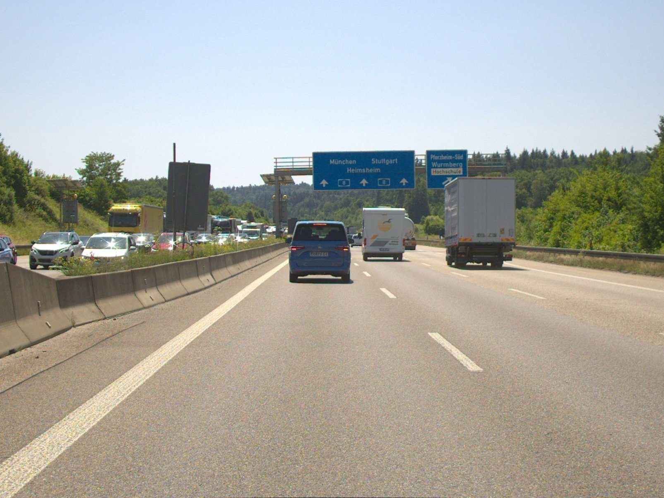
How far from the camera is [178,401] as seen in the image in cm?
1287

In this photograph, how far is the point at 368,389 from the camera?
1406cm

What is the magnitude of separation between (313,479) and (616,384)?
6511 millimetres

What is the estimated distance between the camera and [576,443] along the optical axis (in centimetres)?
1047

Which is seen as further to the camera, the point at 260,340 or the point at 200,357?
the point at 260,340

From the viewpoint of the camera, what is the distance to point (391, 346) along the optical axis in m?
19.2

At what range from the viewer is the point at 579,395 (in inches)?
537

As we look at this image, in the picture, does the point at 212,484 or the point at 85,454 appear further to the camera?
the point at 85,454

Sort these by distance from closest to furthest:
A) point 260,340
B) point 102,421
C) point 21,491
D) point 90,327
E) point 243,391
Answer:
point 21,491 < point 102,421 < point 243,391 < point 260,340 < point 90,327

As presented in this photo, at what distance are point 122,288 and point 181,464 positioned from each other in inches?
646

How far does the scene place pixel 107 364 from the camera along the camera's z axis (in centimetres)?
1639

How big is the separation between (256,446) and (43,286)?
1071 centimetres

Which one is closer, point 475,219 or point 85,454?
point 85,454

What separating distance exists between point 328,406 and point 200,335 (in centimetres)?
829

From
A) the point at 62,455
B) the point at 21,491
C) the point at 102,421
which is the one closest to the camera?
the point at 21,491

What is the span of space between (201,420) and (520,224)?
165ft

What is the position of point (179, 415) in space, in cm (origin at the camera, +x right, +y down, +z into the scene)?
(-129, 139, 1202)

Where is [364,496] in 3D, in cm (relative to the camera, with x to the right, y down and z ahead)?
(19, 144, 836)

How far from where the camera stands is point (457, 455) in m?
9.92

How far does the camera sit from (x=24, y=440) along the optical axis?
10575 mm

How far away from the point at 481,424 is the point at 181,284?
69.7 ft

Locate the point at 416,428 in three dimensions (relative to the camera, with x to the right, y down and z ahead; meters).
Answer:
(0.66, 1.41, 11.21)

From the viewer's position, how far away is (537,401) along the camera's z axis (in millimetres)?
13131
